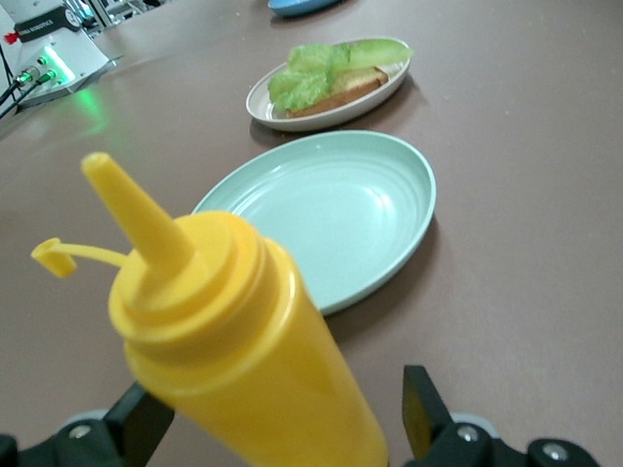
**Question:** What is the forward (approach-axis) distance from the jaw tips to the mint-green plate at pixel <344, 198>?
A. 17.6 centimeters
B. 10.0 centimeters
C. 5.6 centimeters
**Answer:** A. 17.6 centimeters

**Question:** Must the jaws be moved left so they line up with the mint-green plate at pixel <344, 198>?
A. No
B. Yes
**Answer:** A. No

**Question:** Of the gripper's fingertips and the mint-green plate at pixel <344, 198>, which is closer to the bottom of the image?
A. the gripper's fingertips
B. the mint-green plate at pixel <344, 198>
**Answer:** A. the gripper's fingertips

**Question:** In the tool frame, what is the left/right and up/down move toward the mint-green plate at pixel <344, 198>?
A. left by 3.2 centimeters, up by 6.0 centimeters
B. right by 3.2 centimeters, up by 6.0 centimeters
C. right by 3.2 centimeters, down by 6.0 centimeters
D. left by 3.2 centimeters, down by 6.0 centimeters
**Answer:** B. right by 3.2 centimeters, up by 6.0 centimeters

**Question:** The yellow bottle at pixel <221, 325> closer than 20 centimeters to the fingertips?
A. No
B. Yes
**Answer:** B. Yes

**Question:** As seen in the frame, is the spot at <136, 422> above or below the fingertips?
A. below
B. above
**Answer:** A. below

